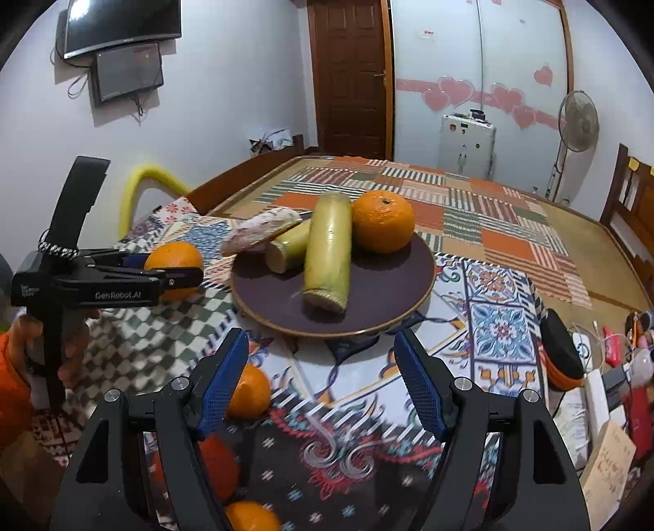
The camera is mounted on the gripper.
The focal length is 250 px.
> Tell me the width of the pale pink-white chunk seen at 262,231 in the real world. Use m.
0.026 meters
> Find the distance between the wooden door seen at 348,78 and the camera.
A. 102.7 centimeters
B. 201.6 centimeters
B
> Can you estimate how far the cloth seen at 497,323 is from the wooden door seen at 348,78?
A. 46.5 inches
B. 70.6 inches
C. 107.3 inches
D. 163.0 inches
C
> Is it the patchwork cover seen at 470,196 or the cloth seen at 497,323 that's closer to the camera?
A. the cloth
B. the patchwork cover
A
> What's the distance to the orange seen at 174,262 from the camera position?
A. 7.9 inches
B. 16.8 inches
A
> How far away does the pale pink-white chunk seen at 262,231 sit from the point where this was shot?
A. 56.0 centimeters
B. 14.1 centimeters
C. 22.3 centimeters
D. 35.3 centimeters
C
